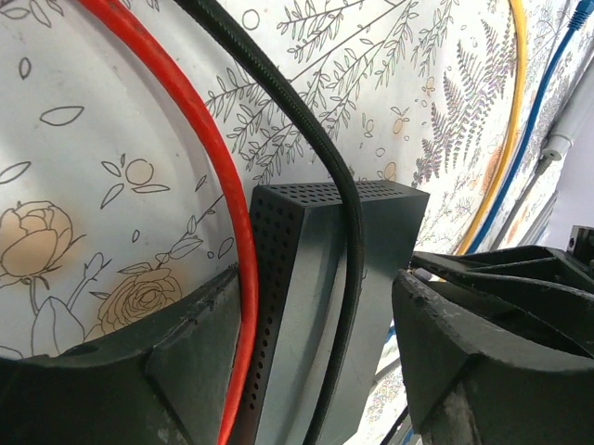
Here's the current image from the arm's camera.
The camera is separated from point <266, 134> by 14.0 cm.
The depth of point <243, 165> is 13.7 cm.
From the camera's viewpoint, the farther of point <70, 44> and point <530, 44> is point <530, 44>.
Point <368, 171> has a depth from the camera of 19.7 cm.
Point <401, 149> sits 21.4 cm from the camera.
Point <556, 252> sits 21.6 cm from the camera.
